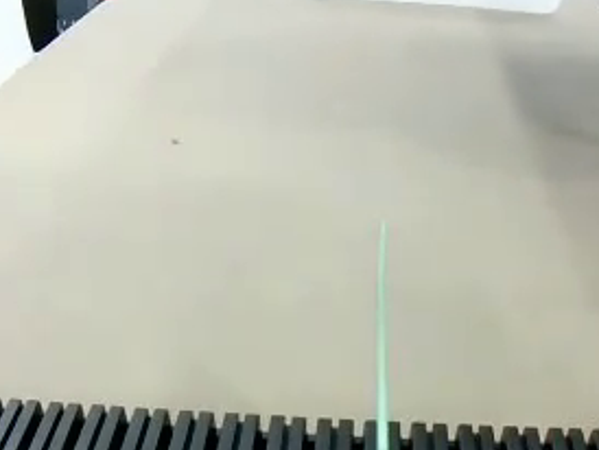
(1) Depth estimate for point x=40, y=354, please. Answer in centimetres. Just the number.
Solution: 31.6
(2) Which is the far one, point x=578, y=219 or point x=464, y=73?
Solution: point x=464, y=73
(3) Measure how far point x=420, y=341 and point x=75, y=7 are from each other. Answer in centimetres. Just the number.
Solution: 196.9
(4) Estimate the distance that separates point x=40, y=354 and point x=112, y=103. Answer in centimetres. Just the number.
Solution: 30.0
